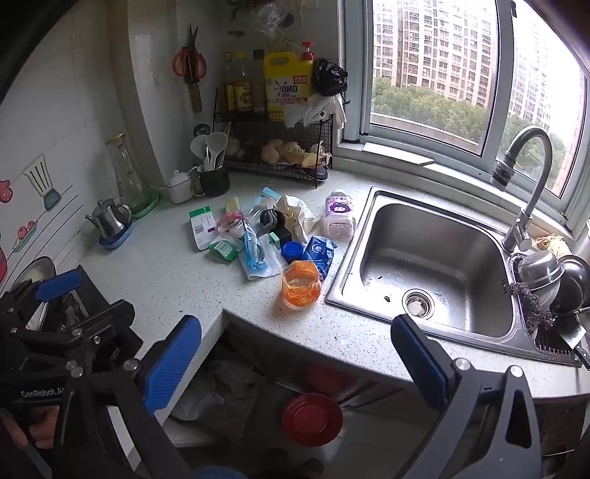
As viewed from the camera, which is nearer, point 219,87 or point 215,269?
point 215,269

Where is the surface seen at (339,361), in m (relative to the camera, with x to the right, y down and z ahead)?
(0.062, 0.155, 0.286)

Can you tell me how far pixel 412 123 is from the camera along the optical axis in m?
0.58

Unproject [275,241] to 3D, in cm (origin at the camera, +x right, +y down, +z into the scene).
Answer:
(-3.7, -1.9, 41.9)

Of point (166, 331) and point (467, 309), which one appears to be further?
point (467, 309)

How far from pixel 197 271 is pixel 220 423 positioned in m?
0.69

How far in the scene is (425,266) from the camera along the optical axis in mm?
617

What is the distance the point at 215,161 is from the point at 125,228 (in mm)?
327

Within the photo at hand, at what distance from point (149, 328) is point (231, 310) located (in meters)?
0.16

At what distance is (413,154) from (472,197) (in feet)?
0.76

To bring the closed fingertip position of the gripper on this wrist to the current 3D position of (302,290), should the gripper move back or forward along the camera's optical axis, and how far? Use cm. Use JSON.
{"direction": "forward", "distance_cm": 19.1}

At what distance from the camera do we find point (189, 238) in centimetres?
48.7

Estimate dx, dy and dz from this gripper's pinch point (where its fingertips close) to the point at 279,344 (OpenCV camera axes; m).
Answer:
(-0.026, 0.109, 0.200)

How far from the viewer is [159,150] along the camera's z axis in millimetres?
528

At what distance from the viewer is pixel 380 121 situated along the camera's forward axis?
0.63 metres

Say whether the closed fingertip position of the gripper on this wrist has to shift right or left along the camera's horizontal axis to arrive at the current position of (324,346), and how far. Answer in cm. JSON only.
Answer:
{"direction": "right", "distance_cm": 4.1}

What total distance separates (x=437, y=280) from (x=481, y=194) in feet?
1.02

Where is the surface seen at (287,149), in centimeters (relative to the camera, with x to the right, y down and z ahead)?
(-2.3, -28.9, 59.1)

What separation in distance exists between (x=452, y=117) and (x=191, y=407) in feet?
3.99

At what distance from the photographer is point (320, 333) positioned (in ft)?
1.04

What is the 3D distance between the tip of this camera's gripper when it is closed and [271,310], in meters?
0.23

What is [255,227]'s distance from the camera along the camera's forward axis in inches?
18.43

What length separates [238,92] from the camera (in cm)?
54.8

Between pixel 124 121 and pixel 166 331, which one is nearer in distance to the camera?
pixel 166 331

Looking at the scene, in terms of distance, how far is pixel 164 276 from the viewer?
0.41m

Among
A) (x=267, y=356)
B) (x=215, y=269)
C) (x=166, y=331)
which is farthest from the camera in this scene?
(x=267, y=356)

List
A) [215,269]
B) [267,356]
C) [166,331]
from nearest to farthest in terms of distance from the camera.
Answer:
[166,331] < [215,269] < [267,356]
